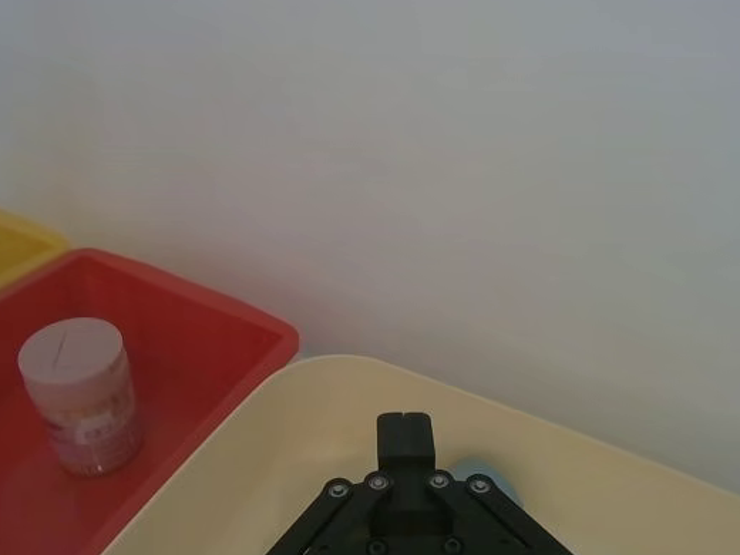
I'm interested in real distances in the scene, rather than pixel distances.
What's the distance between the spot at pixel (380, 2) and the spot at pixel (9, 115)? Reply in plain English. 310 millimeters or so.
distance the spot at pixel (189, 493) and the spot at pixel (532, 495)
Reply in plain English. Just about 177 millimeters.
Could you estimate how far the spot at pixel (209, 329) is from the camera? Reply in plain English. 347 millimeters or so.
